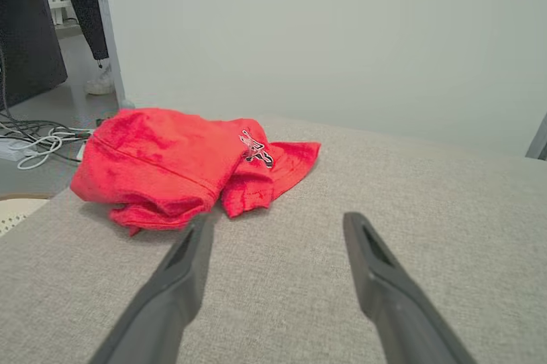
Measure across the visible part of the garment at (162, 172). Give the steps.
True size ≈ 17.6 cm
Endpoints: (81, 163), (290, 188)
Size in the image = √((290 - 81)² + (188 - 163)²) = 210 px
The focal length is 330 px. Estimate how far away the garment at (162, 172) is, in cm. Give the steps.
Distance from the camera = focal length · true size / size in the image = 330 · 17.6 / 210 = 27.7 cm
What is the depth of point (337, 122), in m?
0.747
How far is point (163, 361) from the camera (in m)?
0.066
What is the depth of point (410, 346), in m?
0.064
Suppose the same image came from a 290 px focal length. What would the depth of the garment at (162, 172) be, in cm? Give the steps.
Distance from the camera = focal length · true size / size in the image = 290 · 17.6 / 210 = 24.3 cm
